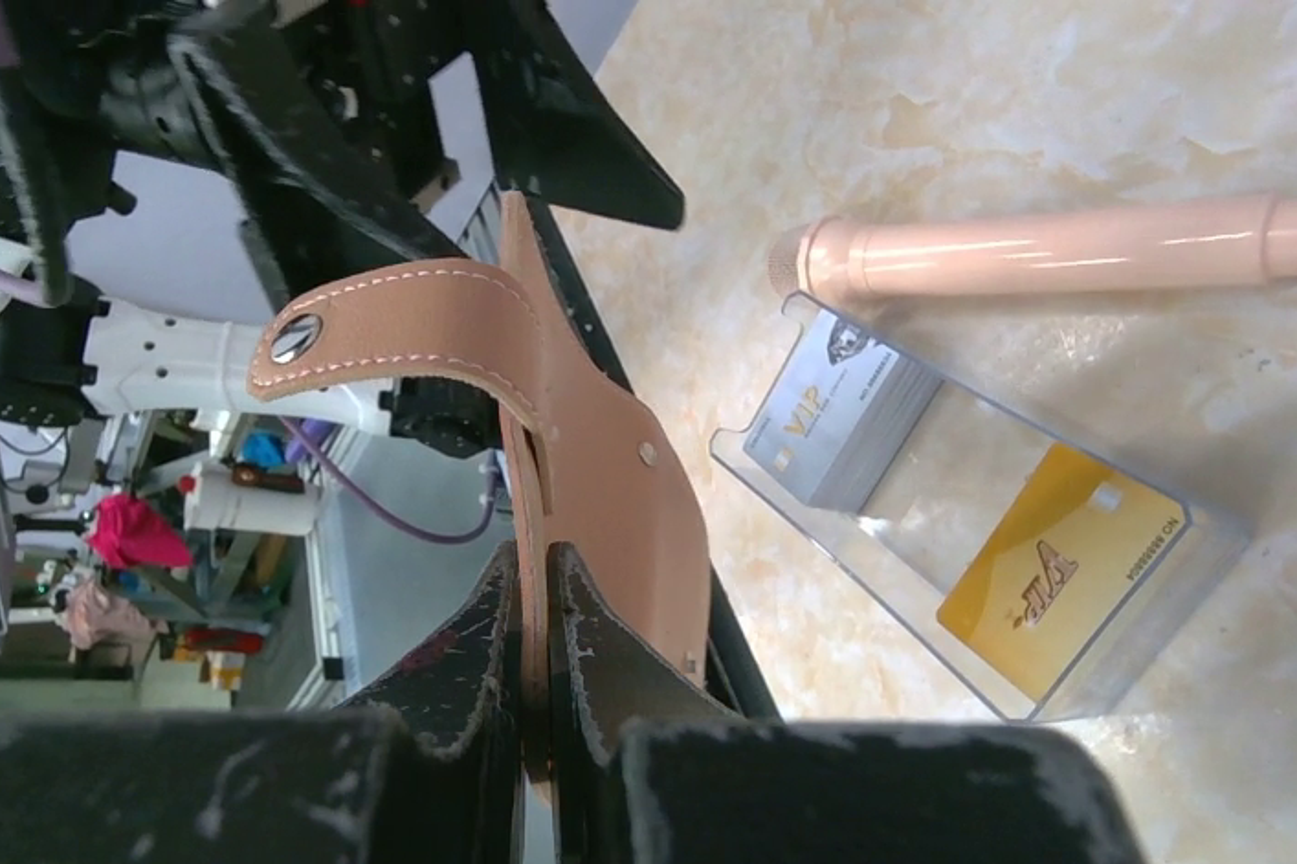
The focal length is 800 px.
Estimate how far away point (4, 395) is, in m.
0.471
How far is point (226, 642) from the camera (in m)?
3.965
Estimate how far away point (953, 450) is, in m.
0.372
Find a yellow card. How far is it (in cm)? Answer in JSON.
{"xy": [1090, 531], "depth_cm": 27.9}
